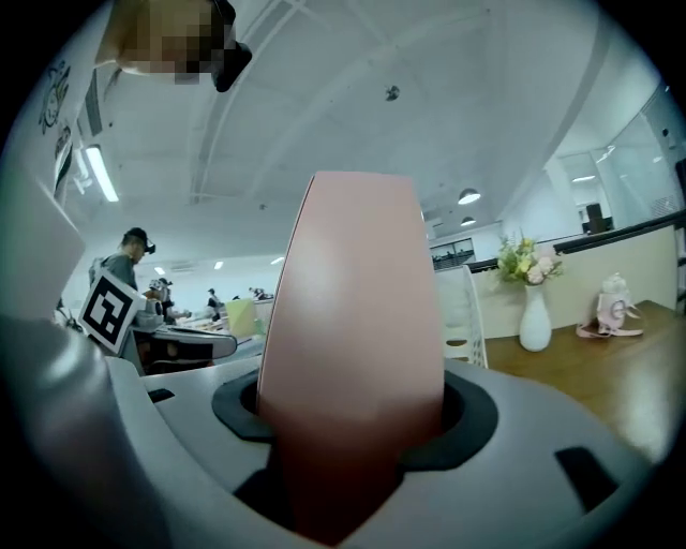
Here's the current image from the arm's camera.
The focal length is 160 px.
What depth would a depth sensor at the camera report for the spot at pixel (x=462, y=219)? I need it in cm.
Approximately 477 cm

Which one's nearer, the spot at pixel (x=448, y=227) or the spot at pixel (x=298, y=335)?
The spot at pixel (x=298, y=335)

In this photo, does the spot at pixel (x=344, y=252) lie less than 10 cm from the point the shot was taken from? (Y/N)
Y

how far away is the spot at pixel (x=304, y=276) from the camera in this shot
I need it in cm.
Approximately 7 cm

